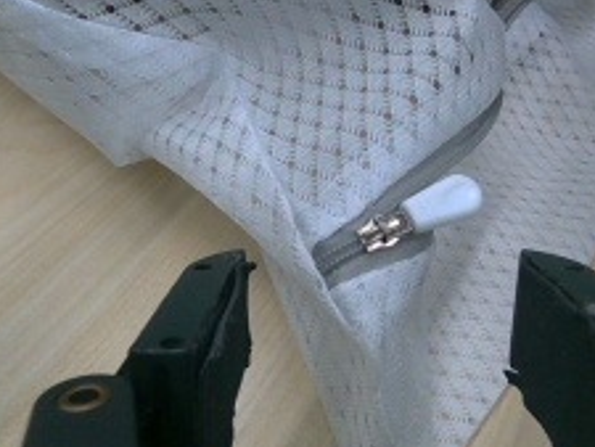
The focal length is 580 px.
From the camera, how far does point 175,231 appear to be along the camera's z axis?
0.183 m

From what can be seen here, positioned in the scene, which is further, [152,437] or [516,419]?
[516,419]

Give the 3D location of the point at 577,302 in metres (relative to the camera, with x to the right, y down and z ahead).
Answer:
(0.039, 0.011, 0.077)

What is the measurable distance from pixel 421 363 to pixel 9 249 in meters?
0.125

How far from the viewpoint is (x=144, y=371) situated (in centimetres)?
6.7

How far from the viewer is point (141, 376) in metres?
0.067

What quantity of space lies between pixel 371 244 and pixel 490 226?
8.4cm

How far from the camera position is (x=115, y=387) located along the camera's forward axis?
6.5 cm

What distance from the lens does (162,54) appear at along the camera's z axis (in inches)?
6.30

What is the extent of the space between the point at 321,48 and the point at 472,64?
0.038m

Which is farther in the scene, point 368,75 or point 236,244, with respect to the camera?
point 236,244

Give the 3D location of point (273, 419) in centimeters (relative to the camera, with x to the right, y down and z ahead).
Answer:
(-0.6, 5.2, 15.0)

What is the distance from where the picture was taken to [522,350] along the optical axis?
0.088 metres

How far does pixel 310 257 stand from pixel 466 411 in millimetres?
70

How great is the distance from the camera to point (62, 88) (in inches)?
6.63

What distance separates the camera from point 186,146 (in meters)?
0.151

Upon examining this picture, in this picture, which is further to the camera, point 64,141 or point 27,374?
point 64,141
